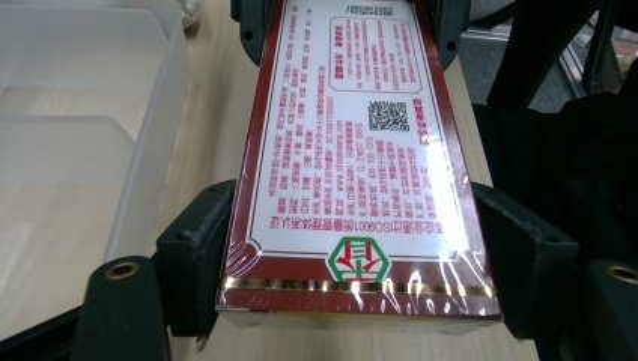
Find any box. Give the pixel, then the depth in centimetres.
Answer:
(354, 151), 9 centimeters
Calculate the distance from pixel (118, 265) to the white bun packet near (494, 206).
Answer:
I can't see the white bun packet here.
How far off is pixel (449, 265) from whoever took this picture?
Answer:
7 centimeters.
